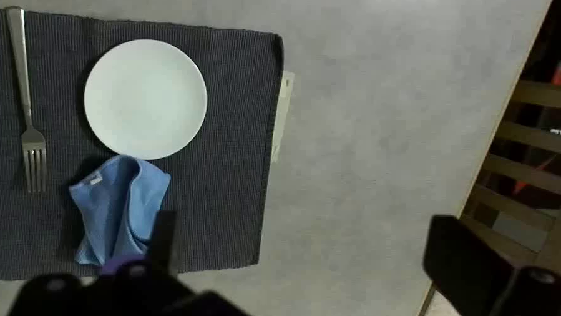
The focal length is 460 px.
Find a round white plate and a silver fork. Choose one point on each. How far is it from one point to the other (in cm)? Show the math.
Round white plate: at (145, 98), depth ≈ 53.0 cm
Silver fork: at (20, 65), depth ≈ 48.9 cm
Gap across the image ≈ 13.0 cm
Depth gap = 53.0 − 48.9 = 4.1 cm
Straight-line distance = √(gap across the image² + depth gap²) = √(13.0² + 4.1²) = 13.6 cm
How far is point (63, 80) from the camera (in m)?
0.506
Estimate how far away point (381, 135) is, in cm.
62.8
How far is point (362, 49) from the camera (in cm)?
57.0
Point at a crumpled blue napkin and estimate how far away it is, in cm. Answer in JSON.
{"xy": [118, 206], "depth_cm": 55.9}
